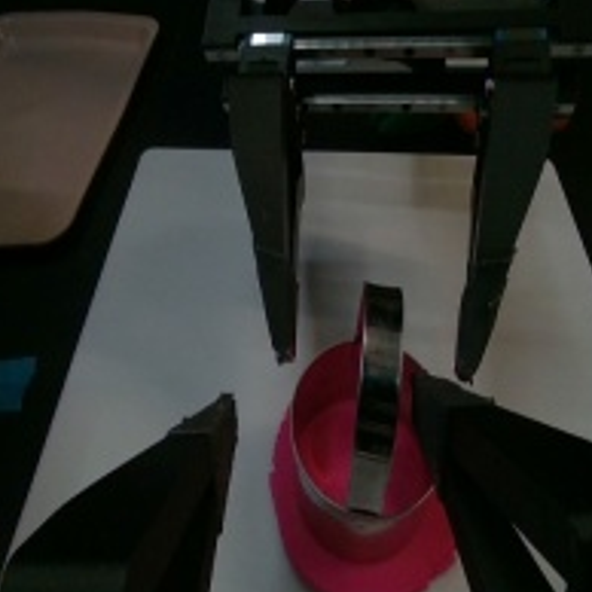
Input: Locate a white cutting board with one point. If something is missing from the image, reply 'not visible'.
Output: [187, 288]
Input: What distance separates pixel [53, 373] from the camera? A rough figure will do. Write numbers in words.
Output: Twenty-three centimetres
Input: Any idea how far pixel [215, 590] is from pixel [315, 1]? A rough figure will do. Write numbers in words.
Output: Sixteen centimetres
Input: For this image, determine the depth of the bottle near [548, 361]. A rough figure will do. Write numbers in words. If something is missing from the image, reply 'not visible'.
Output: not visible
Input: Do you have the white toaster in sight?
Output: No
